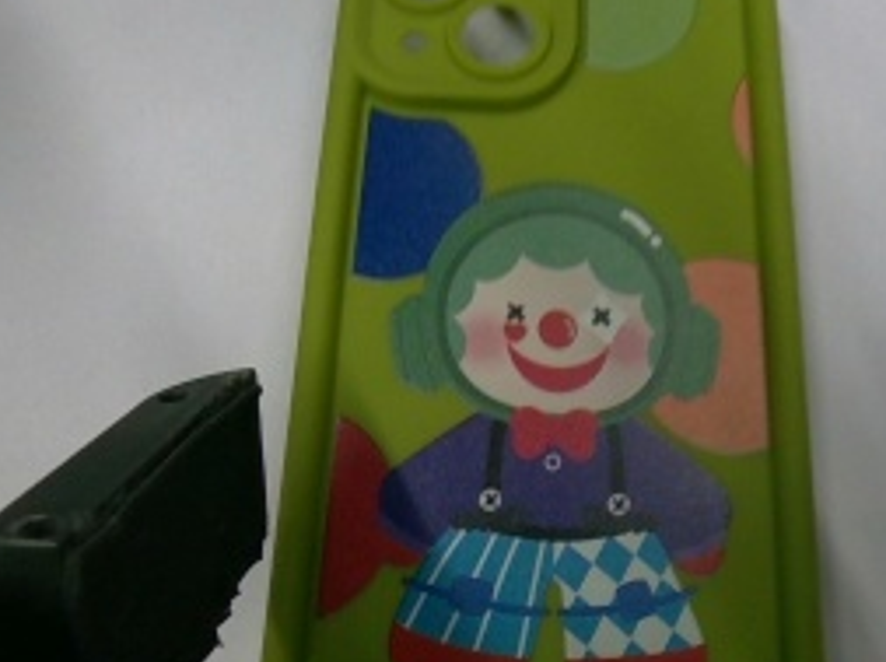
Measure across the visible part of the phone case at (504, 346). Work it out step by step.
Physical span: about 7.7 cm
Opposite edges: (302, 346), (800, 346)
Span in pixels = 800 - 302 = 498 px
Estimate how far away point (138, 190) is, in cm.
13.2
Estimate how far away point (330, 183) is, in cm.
12.3
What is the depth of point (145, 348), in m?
0.12
